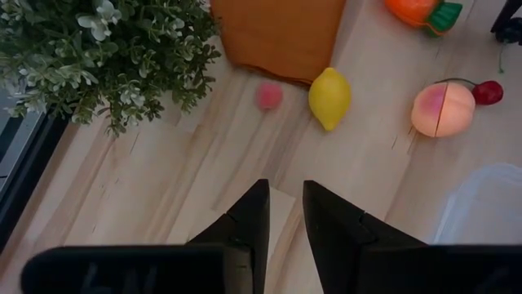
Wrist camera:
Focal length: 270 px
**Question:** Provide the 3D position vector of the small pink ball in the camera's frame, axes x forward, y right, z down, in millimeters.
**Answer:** (286, 7, -59)

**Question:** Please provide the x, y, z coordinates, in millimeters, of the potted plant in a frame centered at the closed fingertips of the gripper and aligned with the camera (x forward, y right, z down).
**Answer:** (43, -107, -74)

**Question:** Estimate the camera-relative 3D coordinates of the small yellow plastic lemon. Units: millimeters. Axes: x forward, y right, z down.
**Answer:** (261, 66, -55)

